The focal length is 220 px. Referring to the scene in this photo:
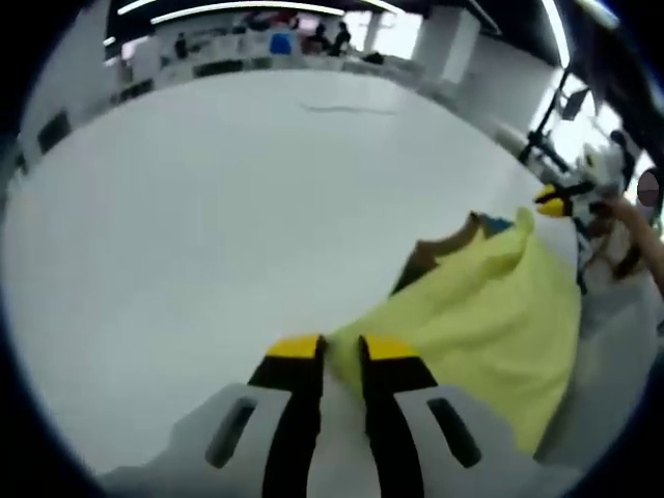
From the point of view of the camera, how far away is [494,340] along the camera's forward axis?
0.14m

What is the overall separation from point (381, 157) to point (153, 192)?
29.3cm

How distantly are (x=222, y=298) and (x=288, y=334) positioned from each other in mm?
51

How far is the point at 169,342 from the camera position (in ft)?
0.32

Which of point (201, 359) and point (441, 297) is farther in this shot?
point (441, 297)

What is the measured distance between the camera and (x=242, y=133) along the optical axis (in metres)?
0.27

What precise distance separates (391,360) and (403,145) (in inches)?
13.40

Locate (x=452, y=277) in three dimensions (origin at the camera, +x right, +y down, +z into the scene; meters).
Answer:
(0.092, 0.027, 0.161)

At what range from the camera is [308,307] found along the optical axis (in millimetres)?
139

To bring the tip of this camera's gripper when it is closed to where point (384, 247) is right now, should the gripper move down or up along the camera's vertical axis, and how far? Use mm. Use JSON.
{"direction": "up", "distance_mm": 48}

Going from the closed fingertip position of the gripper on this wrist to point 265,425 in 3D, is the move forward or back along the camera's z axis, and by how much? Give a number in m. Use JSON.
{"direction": "back", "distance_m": 0.080}

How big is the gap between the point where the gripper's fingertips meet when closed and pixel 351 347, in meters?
0.01

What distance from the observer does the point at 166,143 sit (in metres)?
0.23

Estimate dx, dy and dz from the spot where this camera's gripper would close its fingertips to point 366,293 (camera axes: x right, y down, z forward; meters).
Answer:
(0.022, -0.016, 0.030)

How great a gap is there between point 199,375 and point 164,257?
9.5cm

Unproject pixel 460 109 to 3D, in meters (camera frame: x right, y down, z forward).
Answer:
(2.197, -2.456, 3.035)

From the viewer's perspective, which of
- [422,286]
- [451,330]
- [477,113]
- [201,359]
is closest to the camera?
[201,359]

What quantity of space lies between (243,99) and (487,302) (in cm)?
55.0

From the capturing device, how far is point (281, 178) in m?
0.22

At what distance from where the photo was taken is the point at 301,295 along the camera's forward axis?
0.471ft

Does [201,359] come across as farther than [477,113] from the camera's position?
No

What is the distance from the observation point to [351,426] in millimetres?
94

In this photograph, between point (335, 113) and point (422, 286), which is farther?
point (335, 113)

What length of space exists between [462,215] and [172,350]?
0.31 meters

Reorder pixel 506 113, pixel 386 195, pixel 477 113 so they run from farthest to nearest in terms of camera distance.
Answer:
pixel 477 113, pixel 506 113, pixel 386 195

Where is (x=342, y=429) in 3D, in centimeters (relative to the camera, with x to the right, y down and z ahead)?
(0.2, 10.5, 9.3)

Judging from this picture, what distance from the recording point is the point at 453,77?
2.81 m
